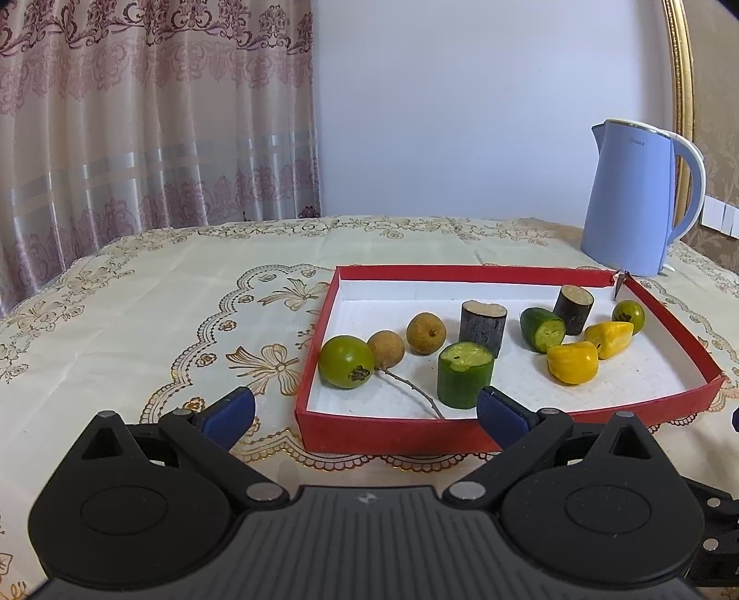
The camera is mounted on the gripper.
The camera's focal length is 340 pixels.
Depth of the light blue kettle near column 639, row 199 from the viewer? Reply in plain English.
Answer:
Its depth is about 0.371 m.
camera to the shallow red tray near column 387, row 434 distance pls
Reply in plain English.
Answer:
Estimated at 0.164 m.
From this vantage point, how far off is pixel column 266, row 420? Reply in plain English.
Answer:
Roughly 0.201 m.
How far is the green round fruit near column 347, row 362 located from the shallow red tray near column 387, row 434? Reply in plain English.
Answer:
About 0.057 m.
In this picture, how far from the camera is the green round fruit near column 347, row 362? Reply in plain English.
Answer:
Its depth is about 0.208 m.
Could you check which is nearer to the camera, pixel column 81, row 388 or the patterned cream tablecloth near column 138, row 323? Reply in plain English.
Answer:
Pixel column 81, row 388 is nearer.
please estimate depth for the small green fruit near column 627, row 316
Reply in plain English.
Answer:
0.249 m or so.
